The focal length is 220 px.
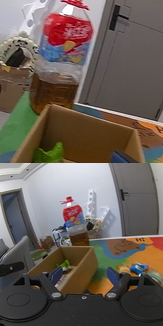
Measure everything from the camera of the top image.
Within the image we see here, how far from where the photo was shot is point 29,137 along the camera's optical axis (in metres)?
0.26

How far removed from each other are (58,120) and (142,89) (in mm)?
1879

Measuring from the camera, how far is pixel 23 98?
0.57m

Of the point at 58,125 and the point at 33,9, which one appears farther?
the point at 33,9

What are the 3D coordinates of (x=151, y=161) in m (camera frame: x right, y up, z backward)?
(0.163, -0.174, -0.460)

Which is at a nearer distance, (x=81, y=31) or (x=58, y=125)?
(x=58, y=125)

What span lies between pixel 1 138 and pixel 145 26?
1827 mm

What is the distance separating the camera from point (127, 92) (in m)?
2.13

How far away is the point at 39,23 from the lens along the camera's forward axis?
6.041ft

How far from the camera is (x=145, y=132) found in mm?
587

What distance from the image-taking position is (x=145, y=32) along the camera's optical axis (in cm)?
195.1

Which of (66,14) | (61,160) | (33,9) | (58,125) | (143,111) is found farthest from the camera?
(143,111)

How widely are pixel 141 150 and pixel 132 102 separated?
192.2 centimetres

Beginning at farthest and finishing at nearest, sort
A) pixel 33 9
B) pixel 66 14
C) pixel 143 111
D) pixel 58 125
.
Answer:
pixel 143 111, pixel 33 9, pixel 66 14, pixel 58 125

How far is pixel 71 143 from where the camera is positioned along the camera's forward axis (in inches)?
14.49

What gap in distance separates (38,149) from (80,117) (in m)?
0.09

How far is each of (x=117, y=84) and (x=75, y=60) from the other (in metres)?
1.65

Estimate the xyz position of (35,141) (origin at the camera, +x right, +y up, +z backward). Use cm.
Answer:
(-6.5, -8.6, -30.3)

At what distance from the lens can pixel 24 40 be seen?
158.7cm

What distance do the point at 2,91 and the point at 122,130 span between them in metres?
1.54

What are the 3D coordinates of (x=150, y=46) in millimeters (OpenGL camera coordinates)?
(651, 331, -1995)

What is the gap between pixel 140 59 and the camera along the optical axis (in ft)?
6.67

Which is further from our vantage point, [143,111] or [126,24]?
[143,111]
